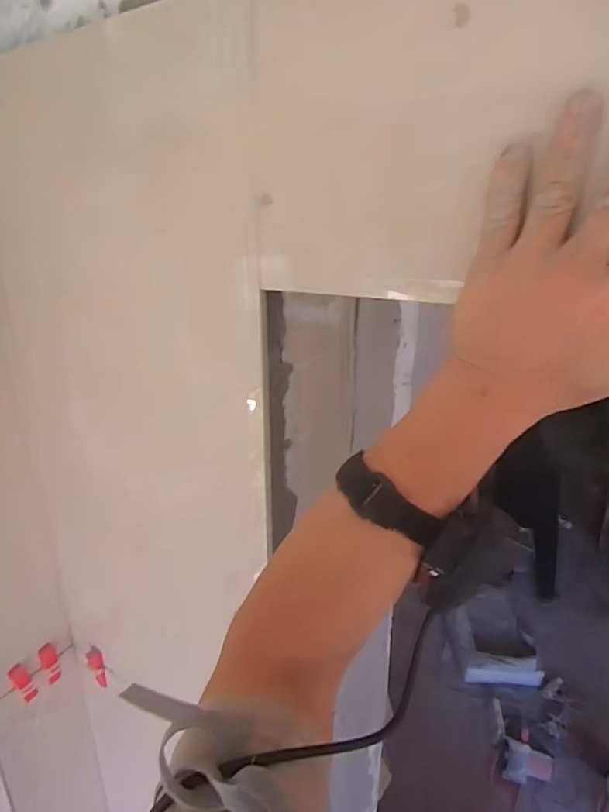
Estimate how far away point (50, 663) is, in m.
0.75
